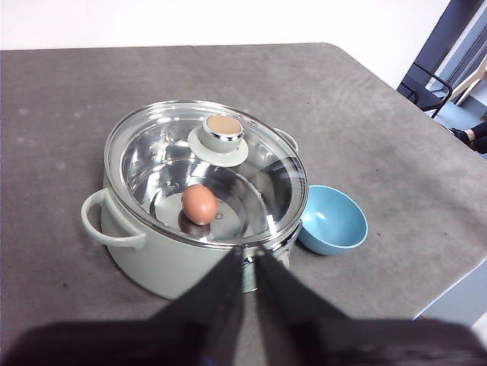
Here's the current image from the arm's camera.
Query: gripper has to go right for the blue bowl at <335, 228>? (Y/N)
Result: Y
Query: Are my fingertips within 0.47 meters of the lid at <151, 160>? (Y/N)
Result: Y
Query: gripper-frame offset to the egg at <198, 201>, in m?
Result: left by 0.062, down by 0.098, forward by 0.274
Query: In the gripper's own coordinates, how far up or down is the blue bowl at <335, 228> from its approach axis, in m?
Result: down by 0.189
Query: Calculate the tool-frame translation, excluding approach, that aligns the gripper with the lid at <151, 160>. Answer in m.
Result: left by 0.127, down by 0.057
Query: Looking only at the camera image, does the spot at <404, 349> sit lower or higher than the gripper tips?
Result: lower
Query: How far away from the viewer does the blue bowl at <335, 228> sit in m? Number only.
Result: 0.552
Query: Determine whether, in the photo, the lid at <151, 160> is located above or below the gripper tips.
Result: above
